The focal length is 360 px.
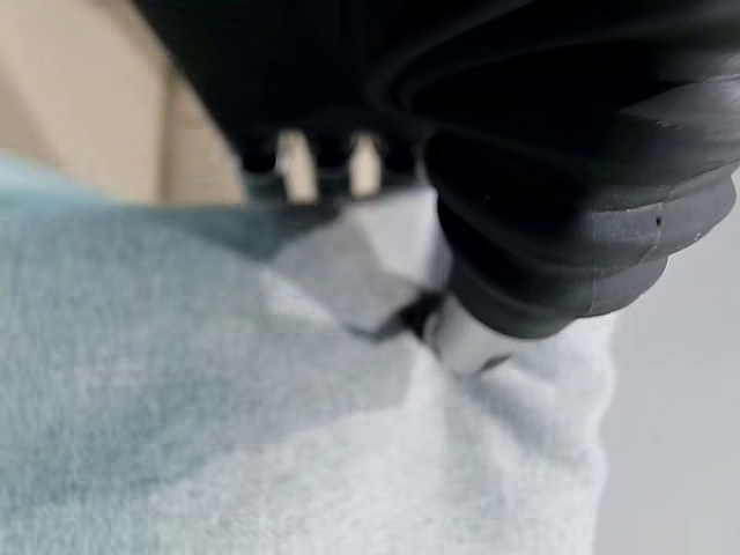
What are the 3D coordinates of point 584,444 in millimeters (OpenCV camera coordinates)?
(58, 41, 102)

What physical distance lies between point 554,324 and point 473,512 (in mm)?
55

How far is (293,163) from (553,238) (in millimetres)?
76

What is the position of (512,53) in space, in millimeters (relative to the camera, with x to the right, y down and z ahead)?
(19, -34, 50)

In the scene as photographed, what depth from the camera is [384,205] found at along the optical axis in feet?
0.35

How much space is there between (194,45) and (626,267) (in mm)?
91

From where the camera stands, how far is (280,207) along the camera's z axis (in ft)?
0.33

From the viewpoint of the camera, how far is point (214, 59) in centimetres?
7.3

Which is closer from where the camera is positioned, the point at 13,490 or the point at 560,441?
the point at 13,490

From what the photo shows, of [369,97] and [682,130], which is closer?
[682,130]

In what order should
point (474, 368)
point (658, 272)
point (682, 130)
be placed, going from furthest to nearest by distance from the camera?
point (474, 368), point (658, 272), point (682, 130)

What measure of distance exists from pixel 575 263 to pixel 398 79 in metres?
0.04

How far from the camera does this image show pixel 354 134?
97 millimetres

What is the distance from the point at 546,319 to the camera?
0.230 ft

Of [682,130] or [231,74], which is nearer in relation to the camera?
[682,130]

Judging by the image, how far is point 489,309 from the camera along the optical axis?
75mm

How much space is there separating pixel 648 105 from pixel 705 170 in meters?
0.01

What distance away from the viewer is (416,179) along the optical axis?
112mm

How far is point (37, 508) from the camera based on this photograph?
6.8 cm

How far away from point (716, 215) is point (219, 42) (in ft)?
0.32

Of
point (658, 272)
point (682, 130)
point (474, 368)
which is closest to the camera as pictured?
point (682, 130)

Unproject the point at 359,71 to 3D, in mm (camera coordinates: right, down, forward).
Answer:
(-4, -45, 71)

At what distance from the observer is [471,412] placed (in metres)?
0.10
